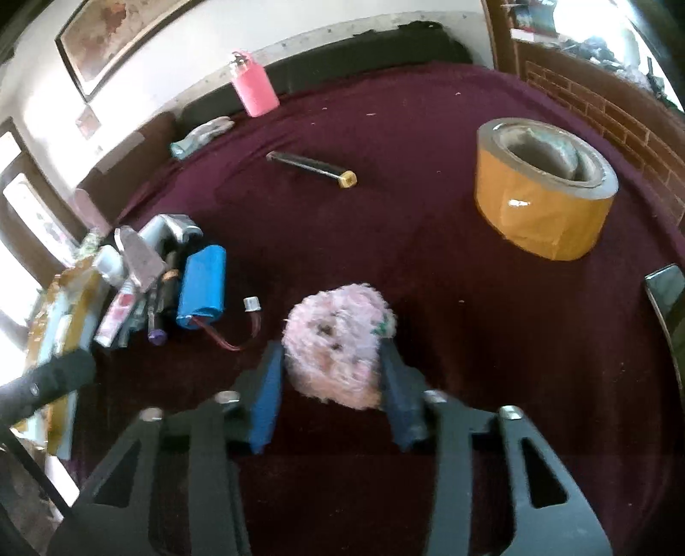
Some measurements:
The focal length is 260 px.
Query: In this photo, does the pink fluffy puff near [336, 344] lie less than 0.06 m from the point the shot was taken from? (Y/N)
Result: N
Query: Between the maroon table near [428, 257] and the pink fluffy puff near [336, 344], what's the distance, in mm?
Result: Somewhere around 81 mm.
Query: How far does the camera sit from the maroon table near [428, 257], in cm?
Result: About 14.4 cm from the camera.
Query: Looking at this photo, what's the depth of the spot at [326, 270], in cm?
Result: Approximately 16.1 cm.
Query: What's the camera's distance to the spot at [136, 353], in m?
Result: It's 0.170 m away.
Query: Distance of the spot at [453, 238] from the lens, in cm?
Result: Somewhere near 14.5 cm.
